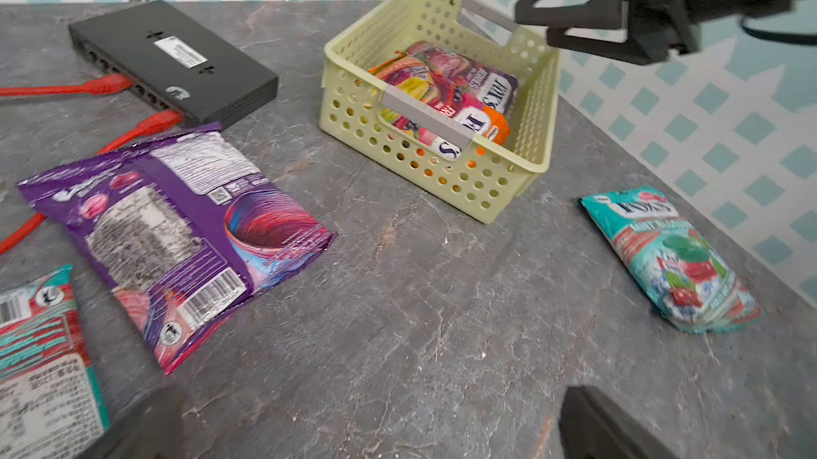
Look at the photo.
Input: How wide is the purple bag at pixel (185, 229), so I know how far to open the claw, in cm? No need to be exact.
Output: 12
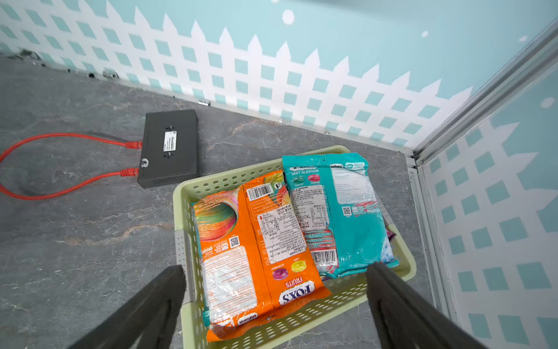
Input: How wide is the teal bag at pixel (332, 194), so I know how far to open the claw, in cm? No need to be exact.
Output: 11
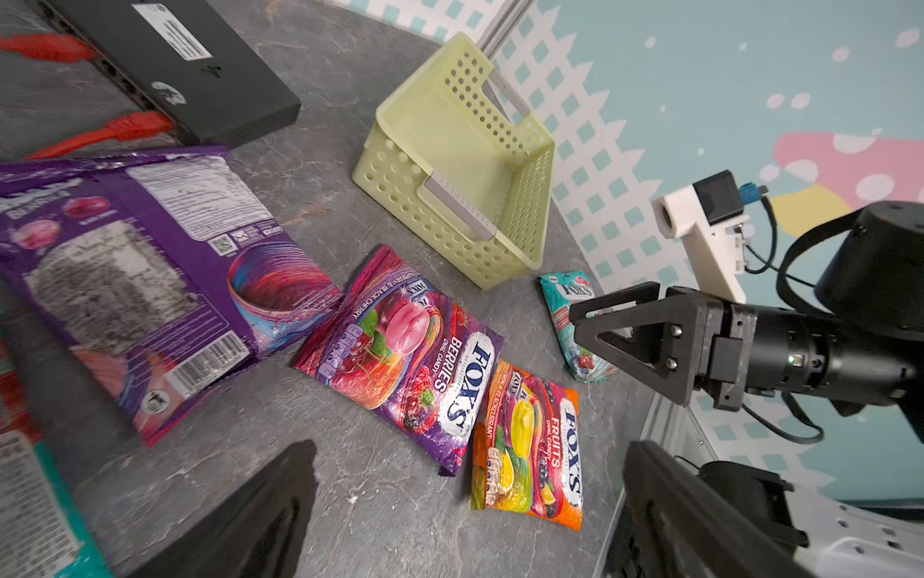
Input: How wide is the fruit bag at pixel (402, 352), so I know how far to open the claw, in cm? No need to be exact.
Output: 15
